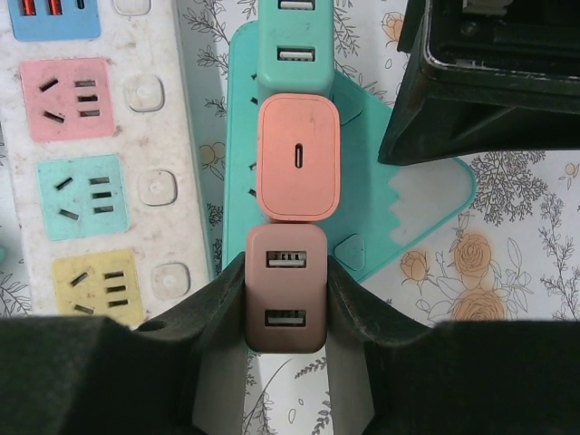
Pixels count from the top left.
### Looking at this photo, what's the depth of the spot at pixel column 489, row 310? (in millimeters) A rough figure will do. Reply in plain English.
Roughly 226 millimeters from the viewpoint.

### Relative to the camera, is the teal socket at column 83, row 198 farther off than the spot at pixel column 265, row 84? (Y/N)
Y.

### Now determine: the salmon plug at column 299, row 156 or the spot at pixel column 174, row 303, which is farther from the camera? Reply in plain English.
I think the spot at pixel column 174, row 303.

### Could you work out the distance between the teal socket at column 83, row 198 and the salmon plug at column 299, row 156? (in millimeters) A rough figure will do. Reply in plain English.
100 millimeters or so.

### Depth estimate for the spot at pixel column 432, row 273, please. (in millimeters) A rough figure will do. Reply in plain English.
It's roughly 218 millimeters from the lens.

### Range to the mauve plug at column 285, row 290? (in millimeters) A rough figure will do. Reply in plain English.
It's 113 millimeters away.

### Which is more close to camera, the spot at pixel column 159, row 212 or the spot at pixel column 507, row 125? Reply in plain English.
The spot at pixel column 507, row 125, by the look of it.

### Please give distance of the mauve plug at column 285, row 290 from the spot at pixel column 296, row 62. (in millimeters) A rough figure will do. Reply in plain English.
My estimate is 74 millimeters.

